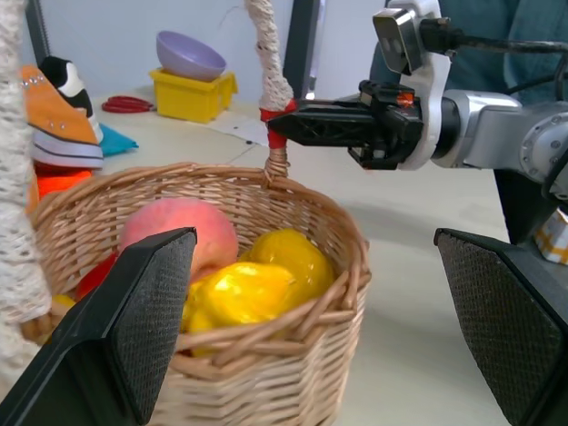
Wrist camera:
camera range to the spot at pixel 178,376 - 0.12 m
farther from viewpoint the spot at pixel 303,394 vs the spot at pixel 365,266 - the spot at pixel 365,266
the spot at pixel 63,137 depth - 0.36 m
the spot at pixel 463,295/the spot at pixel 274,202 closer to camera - the spot at pixel 463,295
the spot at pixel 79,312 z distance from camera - 0.06 m
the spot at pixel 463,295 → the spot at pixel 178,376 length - 0.09 m
